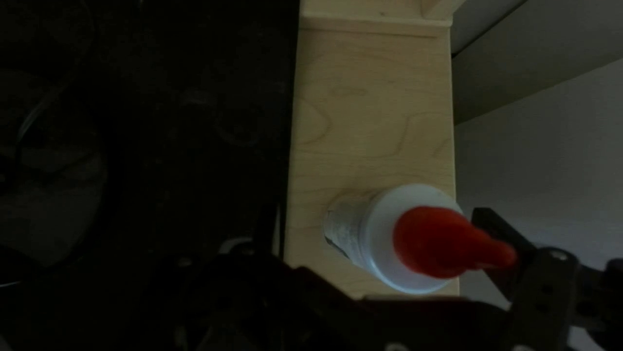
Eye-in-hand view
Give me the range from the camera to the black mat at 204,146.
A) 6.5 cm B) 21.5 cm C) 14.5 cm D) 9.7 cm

B

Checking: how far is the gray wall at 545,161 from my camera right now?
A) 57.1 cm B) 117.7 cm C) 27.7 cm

A

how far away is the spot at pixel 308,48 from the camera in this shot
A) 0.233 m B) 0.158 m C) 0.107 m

A

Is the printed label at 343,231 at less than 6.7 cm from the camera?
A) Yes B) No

B

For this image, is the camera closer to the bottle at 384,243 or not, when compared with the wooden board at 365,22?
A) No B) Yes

B

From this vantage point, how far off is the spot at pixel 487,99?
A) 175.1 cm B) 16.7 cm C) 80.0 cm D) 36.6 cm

C

